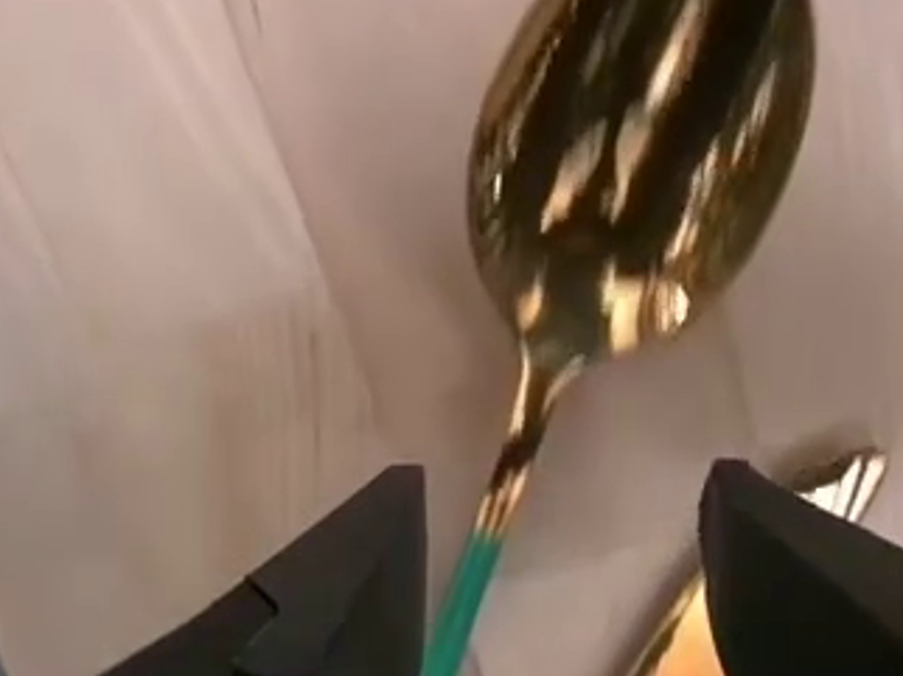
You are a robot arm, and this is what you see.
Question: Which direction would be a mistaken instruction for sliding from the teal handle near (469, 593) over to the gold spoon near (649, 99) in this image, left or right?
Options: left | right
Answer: left

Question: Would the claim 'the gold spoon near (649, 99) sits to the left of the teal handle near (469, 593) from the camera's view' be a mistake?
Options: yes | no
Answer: yes

